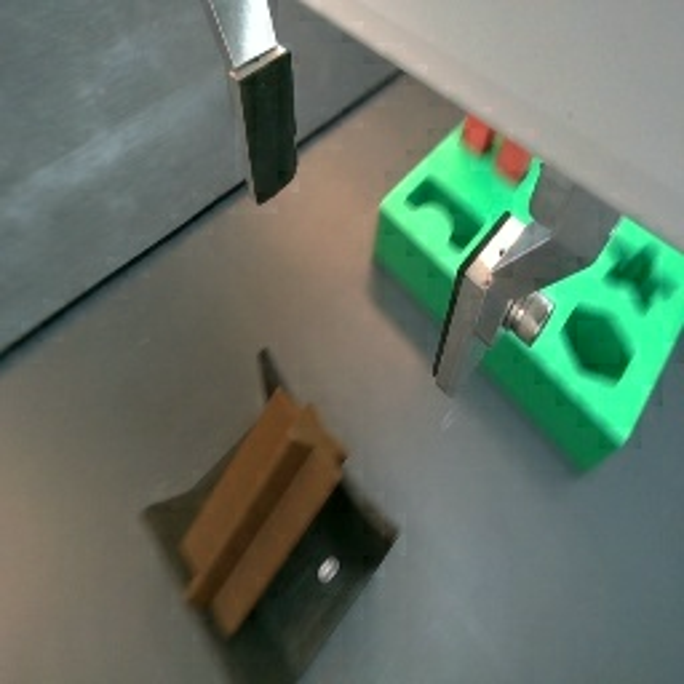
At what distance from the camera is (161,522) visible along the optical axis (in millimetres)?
264

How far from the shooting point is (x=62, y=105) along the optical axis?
0.342 m

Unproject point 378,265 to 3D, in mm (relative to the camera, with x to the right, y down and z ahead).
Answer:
(42, -54, 397)

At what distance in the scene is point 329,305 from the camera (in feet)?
1.234

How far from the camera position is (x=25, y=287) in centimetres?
33.5

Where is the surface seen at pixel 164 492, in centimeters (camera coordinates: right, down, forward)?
(-12.4, 8.3, 30.3)

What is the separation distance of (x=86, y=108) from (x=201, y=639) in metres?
0.329

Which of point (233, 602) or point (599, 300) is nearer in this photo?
point (233, 602)

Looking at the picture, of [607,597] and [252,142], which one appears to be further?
[607,597]

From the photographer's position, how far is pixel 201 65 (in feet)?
1.294

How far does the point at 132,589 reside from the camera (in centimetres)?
27.7

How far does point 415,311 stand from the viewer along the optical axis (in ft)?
1.244

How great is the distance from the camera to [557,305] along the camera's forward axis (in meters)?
0.327

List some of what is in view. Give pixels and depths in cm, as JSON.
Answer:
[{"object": "fixture", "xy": [335, 567], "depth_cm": 27.9}]

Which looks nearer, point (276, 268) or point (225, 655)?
point (225, 655)

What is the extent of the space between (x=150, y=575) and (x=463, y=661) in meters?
0.213

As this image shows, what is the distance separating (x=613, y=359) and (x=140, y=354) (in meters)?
0.385

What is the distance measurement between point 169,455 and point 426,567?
0.198m
